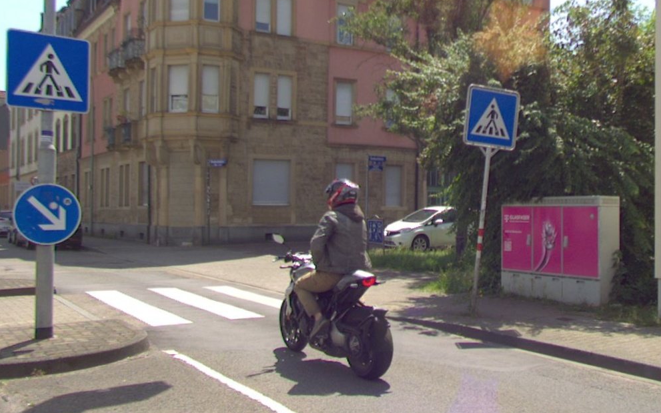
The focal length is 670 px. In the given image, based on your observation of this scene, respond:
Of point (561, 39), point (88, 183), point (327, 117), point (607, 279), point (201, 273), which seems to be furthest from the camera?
point (88, 183)

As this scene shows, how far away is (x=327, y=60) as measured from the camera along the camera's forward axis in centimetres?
2827

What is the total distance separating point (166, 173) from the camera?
2640cm

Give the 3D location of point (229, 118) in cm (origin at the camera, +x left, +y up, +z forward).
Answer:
(381, 331, 2634)

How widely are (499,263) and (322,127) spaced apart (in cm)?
1792

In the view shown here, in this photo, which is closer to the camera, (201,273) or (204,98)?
(201,273)

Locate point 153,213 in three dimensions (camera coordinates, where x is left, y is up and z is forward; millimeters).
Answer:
(6792, -280, 27094)

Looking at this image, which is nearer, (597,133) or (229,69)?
(597,133)

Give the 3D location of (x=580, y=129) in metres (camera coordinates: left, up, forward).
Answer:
(-3.88, 1.17, 9.94)

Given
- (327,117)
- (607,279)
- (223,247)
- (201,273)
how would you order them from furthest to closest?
(327,117), (223,247), (201,273), (607,279)

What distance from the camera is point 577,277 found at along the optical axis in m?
9.58

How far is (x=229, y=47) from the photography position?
2616cm

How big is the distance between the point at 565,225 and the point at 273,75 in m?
19.1

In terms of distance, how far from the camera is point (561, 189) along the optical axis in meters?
9.81

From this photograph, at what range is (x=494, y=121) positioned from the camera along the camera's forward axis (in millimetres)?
9061

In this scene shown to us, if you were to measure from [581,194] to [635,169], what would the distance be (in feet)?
2.86

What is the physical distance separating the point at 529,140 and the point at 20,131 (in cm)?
5361

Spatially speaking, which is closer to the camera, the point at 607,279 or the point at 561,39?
the point at 607,279

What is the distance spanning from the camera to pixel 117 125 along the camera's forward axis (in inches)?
1206

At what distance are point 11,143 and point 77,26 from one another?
57.1 meters

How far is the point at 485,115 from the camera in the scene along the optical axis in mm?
9033

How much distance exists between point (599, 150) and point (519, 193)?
1437 millimetres

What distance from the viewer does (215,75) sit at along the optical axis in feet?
84.9
